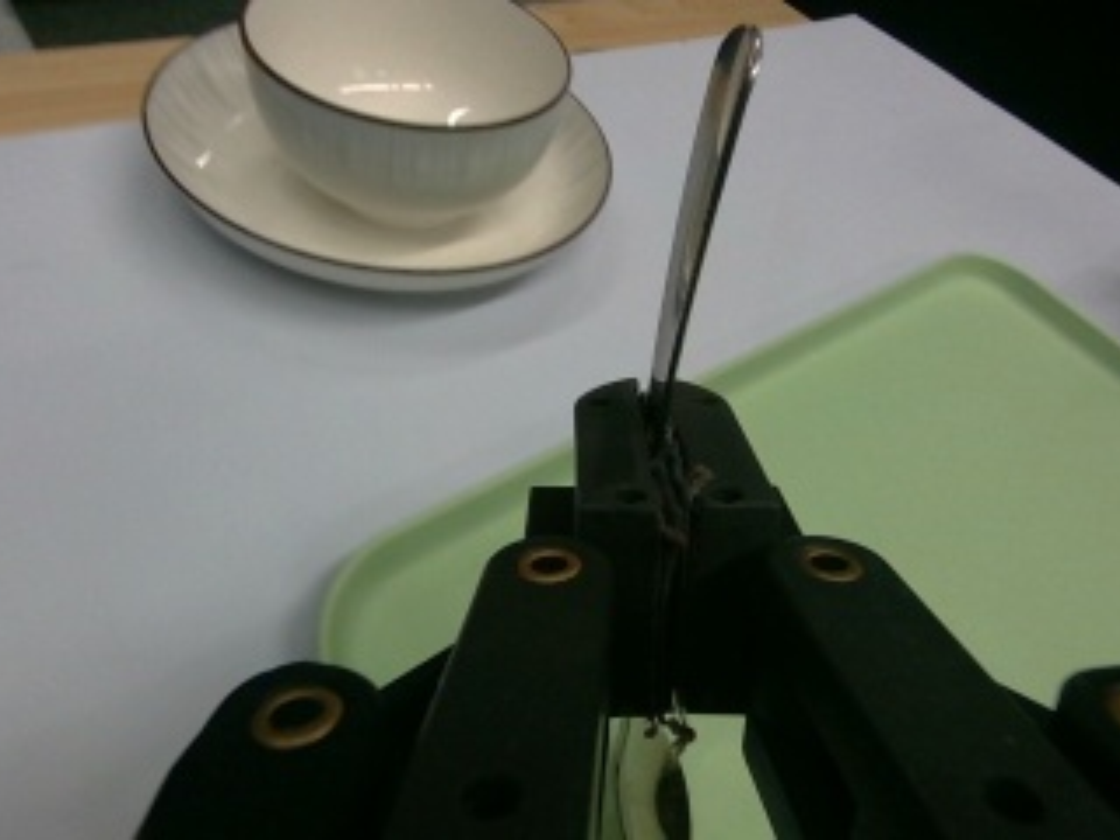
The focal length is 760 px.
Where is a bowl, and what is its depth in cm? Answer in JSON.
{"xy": [407, 89], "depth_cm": 31.3}
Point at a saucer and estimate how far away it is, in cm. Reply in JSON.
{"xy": [257, 201], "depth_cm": 29.1}
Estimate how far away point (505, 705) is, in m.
0.057
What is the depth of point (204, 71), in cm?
30.8
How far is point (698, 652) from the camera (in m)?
0.084
